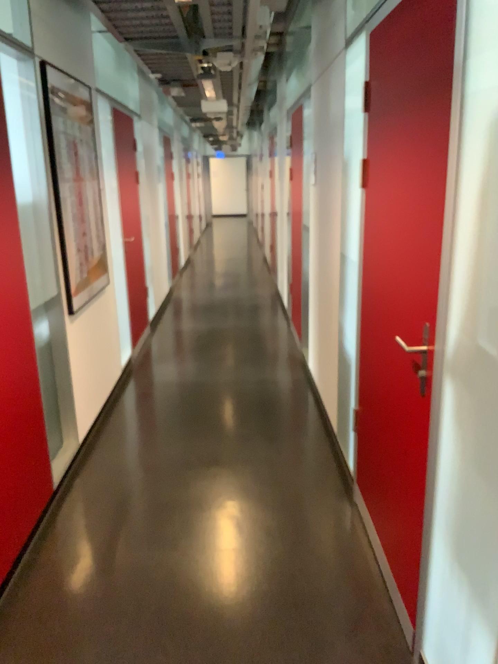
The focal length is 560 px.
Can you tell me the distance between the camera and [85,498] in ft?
9.30

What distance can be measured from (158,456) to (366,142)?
204cm

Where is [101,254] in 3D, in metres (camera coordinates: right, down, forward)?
(-1.01, -0.48, 3.84)

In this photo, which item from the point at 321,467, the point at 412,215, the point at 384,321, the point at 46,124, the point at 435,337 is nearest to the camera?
the point at 435,337

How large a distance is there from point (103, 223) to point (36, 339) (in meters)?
1.41

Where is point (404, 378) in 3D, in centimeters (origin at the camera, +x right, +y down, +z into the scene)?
(53, 18, 189)

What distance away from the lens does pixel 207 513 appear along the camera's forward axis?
2682 mm

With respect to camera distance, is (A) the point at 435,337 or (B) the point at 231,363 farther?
(B) the point at 231,363

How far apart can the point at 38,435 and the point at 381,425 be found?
149 centimetres

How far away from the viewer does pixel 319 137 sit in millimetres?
3373

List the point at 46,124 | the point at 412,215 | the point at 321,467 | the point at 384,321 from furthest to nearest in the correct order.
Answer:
the point at 321,467
the point at 46,124
the point at 384,321
the point at 412,215

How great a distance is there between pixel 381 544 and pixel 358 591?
0.69 feet

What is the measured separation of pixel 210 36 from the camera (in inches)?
125

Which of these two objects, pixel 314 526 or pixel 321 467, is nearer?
pixel 314 526

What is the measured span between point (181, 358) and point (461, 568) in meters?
3.76

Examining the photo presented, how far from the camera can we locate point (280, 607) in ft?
6.88

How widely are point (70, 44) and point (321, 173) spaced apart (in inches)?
64.8

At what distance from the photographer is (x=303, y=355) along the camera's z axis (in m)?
4.82

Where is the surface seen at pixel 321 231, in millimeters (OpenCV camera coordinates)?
(451, -575, 3426)

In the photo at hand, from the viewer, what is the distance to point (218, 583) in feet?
7.29

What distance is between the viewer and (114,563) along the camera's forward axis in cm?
236

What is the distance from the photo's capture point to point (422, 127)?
1.61 m

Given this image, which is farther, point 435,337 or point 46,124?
point 46,124
